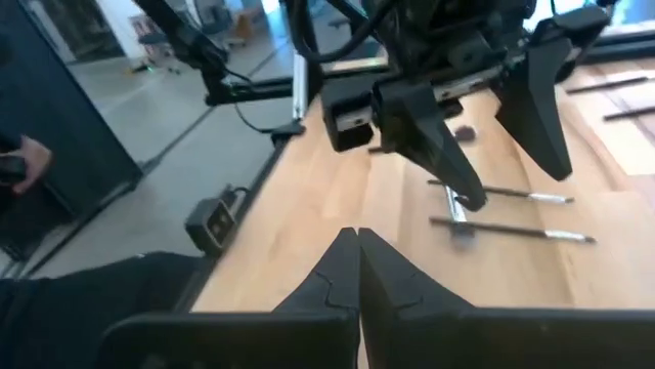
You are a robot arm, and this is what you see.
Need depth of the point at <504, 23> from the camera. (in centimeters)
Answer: 21.3 cm
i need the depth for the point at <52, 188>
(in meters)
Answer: 1.859 m
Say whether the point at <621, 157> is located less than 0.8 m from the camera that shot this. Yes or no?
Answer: Yes
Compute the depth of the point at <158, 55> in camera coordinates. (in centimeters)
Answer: 482.6 cm
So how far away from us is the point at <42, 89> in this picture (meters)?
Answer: 1.812 m
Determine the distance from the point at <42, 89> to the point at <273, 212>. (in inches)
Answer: 83.2 in
